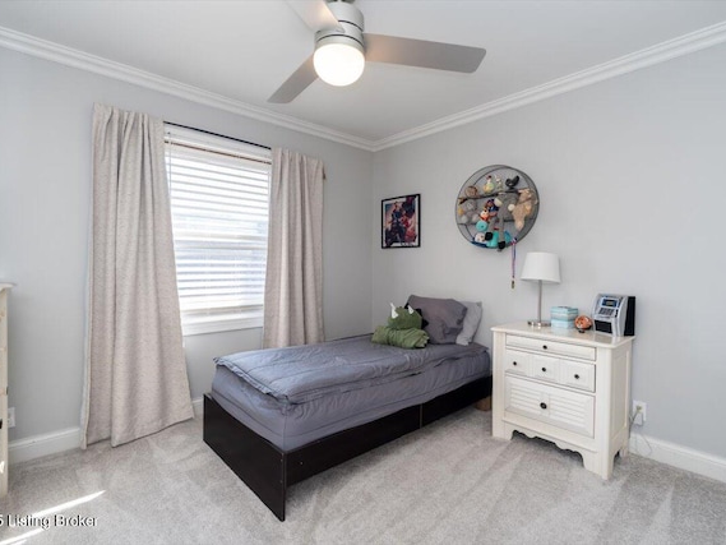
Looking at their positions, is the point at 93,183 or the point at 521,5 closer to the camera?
the point at 521,5

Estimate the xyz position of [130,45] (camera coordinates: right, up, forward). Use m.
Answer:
(-1.42, 1.39, 2.31)

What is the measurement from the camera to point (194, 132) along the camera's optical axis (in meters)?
2.91

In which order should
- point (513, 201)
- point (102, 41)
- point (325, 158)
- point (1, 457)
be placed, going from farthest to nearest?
1. point (325, 158)
2. point (513, 201)
3. point (102, 41)
4. point (1, 457)

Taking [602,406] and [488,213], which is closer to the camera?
[602,406]

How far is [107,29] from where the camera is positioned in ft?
7.08

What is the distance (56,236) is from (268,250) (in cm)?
143

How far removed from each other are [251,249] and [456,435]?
86.2 inches

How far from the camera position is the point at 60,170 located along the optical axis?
7.81 feet

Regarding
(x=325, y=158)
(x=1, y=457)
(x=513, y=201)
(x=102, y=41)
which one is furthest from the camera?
(x=325, y=158)

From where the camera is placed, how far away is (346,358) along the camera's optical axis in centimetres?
250

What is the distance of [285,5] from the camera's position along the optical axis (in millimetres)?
1926

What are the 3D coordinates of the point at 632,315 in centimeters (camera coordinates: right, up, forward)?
(169, -27, 236)

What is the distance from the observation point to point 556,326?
8.46ft

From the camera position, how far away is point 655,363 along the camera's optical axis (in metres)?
2.35

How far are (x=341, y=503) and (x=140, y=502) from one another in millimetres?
1004

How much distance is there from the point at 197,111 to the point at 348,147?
154 cm

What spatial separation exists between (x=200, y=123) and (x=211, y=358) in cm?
187

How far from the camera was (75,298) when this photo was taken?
96.2 inches

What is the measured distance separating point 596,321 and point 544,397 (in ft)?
1.95

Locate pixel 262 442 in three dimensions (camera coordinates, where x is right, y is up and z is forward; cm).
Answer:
(-51, -86, 191)

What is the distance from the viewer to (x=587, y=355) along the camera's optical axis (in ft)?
7.21

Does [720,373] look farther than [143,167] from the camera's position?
No
